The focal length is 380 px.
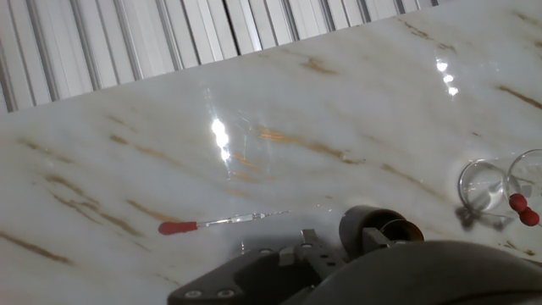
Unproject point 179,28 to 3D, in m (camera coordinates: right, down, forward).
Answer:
(-0.109, -0.142, 0.435)

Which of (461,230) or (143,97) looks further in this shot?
(461,230)

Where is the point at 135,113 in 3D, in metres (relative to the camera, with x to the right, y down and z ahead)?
(-0.154, -0.044, 0.422)

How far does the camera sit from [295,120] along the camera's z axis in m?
0.440

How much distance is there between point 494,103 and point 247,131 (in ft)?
0.991

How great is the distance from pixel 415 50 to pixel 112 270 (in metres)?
0.425

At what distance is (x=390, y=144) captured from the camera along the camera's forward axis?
0.450 m

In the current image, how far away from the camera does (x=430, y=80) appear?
18.15 inches

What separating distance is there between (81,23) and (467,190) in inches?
18.89

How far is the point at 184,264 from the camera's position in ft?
1.362

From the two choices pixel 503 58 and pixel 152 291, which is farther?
pixel 503 58

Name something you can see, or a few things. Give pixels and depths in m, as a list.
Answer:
- dropper (182,226): 0.418 m

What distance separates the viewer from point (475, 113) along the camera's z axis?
464 millimetres

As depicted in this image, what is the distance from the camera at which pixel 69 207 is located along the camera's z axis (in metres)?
0.407

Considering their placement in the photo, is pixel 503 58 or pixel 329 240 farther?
pixel 503 58

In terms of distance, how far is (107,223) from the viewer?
0.410 meters

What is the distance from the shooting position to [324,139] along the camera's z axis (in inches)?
17.42

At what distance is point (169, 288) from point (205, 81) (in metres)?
0.229
